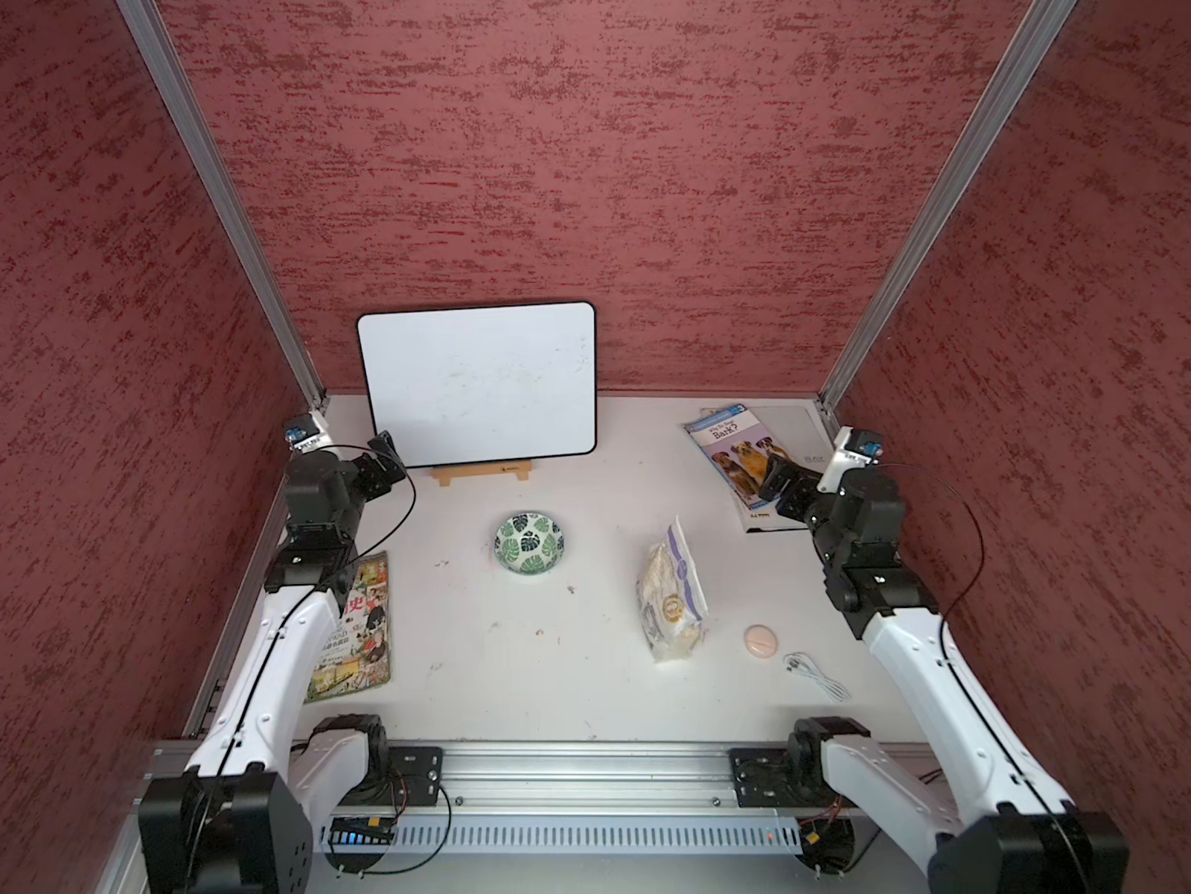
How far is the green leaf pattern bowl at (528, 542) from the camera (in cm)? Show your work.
Actual span ≈ 11.3 cm
Endpoints: (528, 510), (528, 575)
Apparent span = 575 - 510 = 65 px
Focal length ≈ 540 px
Distance = focal length · actual span / apparent span = 540 · 11.3 / 65 = 93.9 cm
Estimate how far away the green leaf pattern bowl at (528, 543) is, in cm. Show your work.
Actual span ≈ 12.6 cm
Endpoints: (493, 543), (564, 543)
Apparent span = 564 - 493 = 71 px
Distance = focal length · actual span / apparent span = 540 · 12.6 / 71 = 95.8 cm
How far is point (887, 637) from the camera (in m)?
0.525
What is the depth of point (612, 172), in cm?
88.3
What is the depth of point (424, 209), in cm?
93.2
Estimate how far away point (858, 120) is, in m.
0.826
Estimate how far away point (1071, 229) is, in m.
0.699
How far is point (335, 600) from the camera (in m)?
0.559
